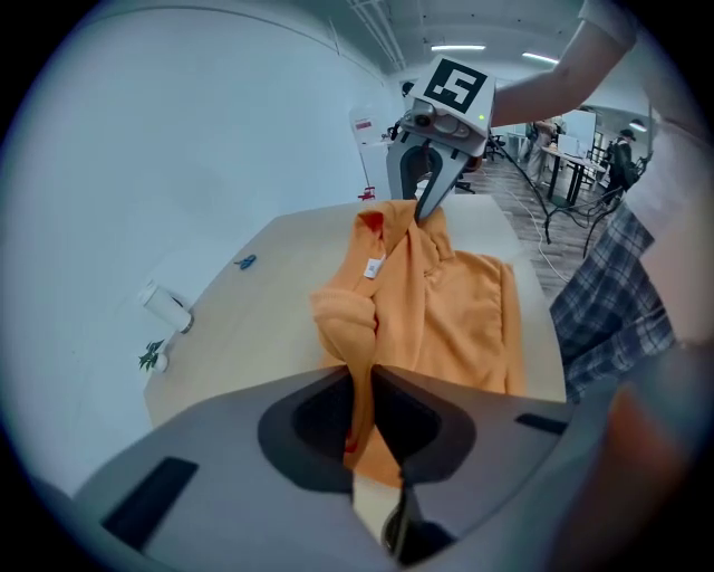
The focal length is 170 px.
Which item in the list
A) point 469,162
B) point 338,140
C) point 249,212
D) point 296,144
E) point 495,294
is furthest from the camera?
point 338,140

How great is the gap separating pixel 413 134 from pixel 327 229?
42.5 cm

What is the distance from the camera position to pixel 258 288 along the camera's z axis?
0.426 metres

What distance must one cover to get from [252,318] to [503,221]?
26.59 inches

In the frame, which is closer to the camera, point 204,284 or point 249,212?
point 204,284

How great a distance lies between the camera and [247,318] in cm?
35.8

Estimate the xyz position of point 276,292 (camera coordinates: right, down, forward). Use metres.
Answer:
(-0.211, 0.018, 0.394)

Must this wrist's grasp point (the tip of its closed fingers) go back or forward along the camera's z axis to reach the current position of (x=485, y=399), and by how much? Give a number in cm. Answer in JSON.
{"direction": "back", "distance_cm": 6.0}

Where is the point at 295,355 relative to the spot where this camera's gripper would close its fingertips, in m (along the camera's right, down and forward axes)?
(-0.118, 0.066, 0.151)

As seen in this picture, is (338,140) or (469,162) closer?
(469,162)

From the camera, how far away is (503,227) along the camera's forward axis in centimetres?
33.4

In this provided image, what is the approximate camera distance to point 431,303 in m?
0.228

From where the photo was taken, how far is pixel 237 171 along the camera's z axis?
22.83 inches

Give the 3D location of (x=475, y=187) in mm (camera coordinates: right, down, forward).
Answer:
(1737, -1476, 2044)

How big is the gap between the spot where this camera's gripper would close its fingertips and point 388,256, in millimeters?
96

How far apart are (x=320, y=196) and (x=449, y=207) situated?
1.029 meters

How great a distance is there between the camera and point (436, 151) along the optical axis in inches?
6.19

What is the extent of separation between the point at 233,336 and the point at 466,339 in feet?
1.500

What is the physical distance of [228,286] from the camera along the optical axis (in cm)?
49.0

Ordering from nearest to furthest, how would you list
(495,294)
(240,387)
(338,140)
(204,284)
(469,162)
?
(469,162) < (495,294) < (240,387) < (204,284) < (338,140)

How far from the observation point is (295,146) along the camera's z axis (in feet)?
2.837

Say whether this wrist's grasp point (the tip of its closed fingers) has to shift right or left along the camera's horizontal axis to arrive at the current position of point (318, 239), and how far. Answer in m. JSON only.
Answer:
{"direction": "left", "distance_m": 0.141}

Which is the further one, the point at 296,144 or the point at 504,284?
the point at 296,144

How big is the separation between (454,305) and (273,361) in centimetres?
30.9

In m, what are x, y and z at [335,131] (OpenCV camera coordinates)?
(-0.235, -1.420, 1.230)

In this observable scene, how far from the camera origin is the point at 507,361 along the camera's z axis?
15.4cm

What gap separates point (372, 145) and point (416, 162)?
6.712 ft
